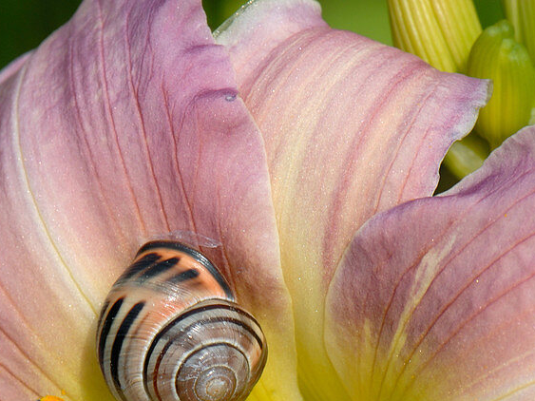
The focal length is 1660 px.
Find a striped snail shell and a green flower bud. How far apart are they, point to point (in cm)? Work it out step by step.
Striped snail shell: at (178, 338), depth ~ 18.7 cm
Green flower bud: at (506, 82), depth ~ 20.2 cm
Difference across the image ~ 5.1 cm
Depth difference = 20.2 - 18.7 = 1.5 cm
Distance = sqrt(difference across the image**2 + depth difference**2) = sqrt(5.1**2 + 1.5**2) = 5.3 cm
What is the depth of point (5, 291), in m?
0.202
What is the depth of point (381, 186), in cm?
18.6
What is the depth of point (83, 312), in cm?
20.1
